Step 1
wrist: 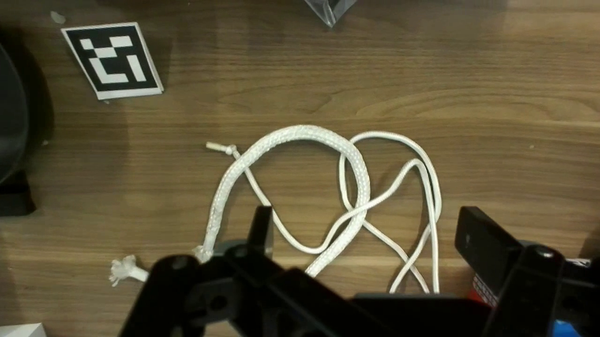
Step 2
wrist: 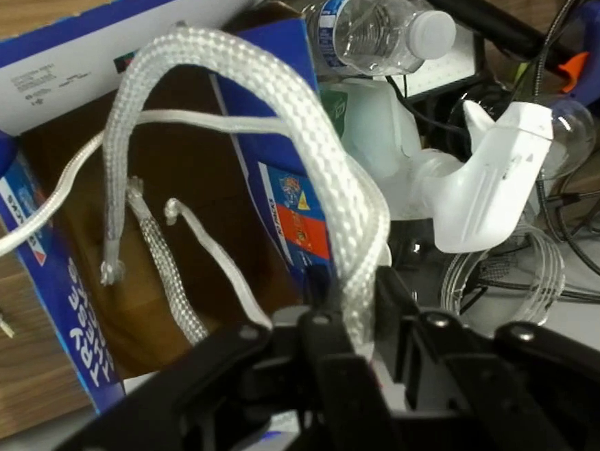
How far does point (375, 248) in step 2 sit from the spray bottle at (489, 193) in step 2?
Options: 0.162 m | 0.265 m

0.162 m

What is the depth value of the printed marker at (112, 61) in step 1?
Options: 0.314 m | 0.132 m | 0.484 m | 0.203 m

0.314 m

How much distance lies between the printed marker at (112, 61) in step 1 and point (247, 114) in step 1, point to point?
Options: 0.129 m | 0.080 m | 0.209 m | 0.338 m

0.129 m

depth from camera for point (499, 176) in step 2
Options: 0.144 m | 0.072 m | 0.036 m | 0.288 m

0.288 m

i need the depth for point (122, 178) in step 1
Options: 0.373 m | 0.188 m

0.373 m

